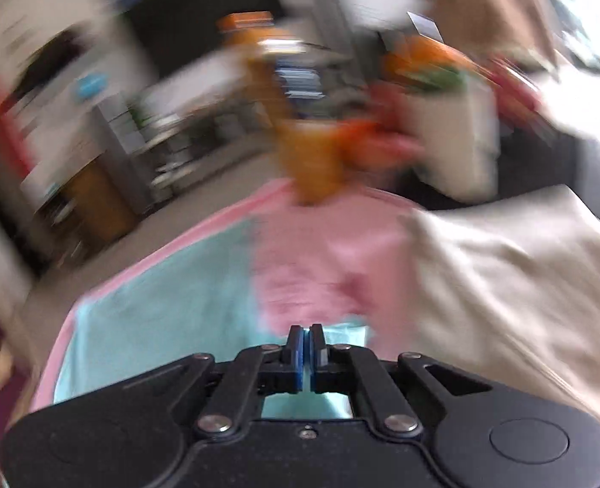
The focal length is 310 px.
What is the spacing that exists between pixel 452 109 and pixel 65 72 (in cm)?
276.5

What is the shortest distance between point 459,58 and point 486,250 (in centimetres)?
27.8

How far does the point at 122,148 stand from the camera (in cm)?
199.3

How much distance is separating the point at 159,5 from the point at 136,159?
3.955 ft

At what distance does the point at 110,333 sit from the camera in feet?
1.379

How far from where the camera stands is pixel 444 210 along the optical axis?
13.39 inches

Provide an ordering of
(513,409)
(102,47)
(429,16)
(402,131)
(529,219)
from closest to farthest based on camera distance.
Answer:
(513,409), (529,219), (402,131), (429,16), (102,47)

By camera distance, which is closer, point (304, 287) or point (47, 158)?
point (304, 287)

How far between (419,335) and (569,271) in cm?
13.0

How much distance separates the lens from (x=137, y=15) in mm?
1654

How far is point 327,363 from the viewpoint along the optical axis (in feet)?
0.317

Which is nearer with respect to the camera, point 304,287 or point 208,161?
point 304,287

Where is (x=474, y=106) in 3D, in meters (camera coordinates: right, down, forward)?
(0.177, -0.143, 0.267)

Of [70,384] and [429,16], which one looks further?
[429,16]

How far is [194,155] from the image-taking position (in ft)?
7.347

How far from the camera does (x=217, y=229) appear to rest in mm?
535

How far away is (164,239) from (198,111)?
956 mm

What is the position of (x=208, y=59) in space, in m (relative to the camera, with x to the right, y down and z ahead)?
(-0.676, -1.356, 1.975)

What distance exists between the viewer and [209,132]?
2181 millimetres

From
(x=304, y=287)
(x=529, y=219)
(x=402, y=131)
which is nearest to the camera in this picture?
(x=529, y=219)

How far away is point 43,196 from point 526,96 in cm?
317.5

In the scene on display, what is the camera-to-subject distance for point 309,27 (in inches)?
78.16

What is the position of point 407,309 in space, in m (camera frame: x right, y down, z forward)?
(0.091, 0.055, 0.254)
